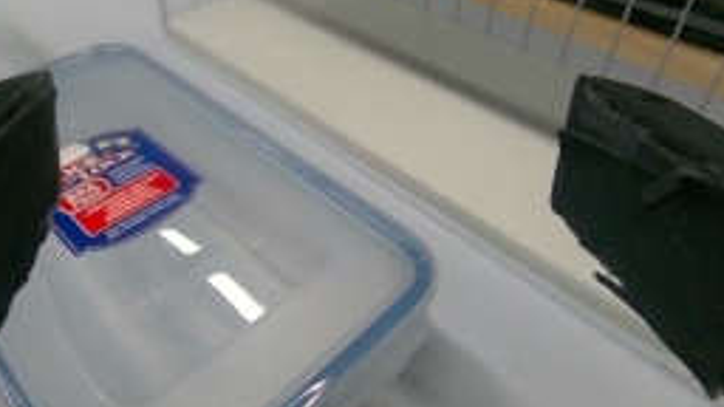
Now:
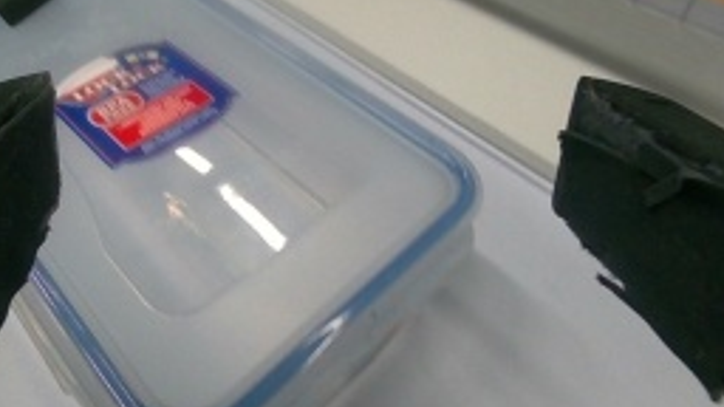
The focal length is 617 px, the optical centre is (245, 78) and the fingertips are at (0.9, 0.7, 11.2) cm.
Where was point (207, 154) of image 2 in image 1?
[176, 237]
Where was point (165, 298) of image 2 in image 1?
[120, 388]
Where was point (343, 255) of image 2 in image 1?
[305, 337]
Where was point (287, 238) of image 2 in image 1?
[250, 320]
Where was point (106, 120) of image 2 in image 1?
[73, 206]
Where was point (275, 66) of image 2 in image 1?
[243, 151]
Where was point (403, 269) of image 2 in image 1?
[361, 352]
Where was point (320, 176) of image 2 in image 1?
[286, 258]
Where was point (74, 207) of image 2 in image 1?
[37, 296]
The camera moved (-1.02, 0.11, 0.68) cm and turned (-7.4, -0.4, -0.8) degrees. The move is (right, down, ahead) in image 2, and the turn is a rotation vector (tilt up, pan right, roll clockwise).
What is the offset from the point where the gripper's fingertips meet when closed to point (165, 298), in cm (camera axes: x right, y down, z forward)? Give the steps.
In image 1: (120, 388)
Lens distortion: small
Corrected for the turn = (120, 388) rotated by (7.4, 0.4, 0.8) degrees = (127, 292)
Shift in x = 127 - 165 = -38 px
Pixels from centre = 127 - 245 = -118 px
Depth = (focal length · move right - pixels from centre · move ahead) / shift = (617 · (-1.02) - (-118) · 0.68) / (-38) = (-629.34 - (-80.24)) / (-38) = -549.1 / (-38) = 14.5 cm
Right of the camera = (x - centre x) · depth / focal length = (165 - 245) · 14.5 / 617 = -1.9 cm
Down from the camera = (y - centre y) · depth / focal length = (298 - 78) · 14.5 / 617 = 5.2 cm
Offset = (right, down, depth) - fingertips = (-1.9, 5.2, 14.5) - (0.9, 0.7, 11.2) = (-2.8, 4.5, 3.3) cm
Would the fingertips close on that exact spot? no
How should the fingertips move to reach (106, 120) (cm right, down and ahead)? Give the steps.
In image 1: (73, 206)
Lens distortion: small
Corrected for the turn = (73, 206) rotated by (7.4, 0.4, 0.8) degrees = (79, 122)
Shift in x = 79 - 106 = -27 px
Pixels from centre = 79 - 245 = -166 px
Depth = (focal length · move right - pixels from centre · move ahead) / shift = (617 · (-1.02) - (-166) · 0.68) / (-27) = (-629.34 - (-112.88)) / (-27) = -516.46 / (-27) = 19.1 cm
Right of the camera = (x - centre x) · depth / focal length = (106 - 245) · 19.1 / 617 = -4.3 cm
Down from the camera = (y - centre y) · depth / focal length = (120 - 78) · 19.1 / 617 = 1.3 cm
Offset = (right, down, depth) - fingertips = (-4.3, 1.3, 19.1) - (0.9, 0.7, 11.2) = (-5.2, 0.6, 7.9) cm
Would the fingertips close on that exact spot? no
